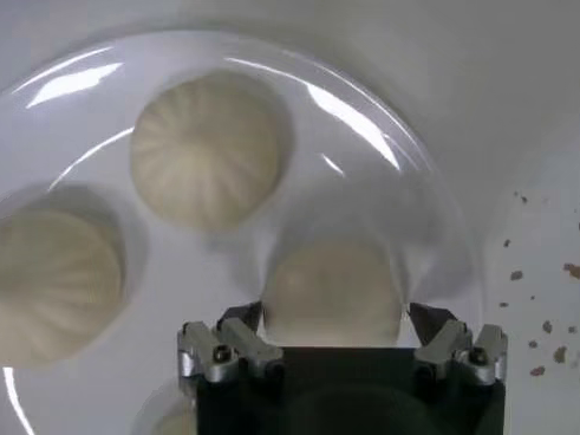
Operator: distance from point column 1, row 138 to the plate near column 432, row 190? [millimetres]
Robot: approx 239 millimetres
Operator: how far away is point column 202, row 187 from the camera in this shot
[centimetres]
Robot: The depth is 21 centimetres.
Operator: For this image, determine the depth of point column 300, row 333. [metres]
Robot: 0.23 metres from the camera.
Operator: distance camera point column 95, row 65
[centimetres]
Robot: Looks like 22 centimetres.
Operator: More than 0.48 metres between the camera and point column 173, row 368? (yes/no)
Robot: No.
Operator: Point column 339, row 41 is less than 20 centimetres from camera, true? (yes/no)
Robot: No.
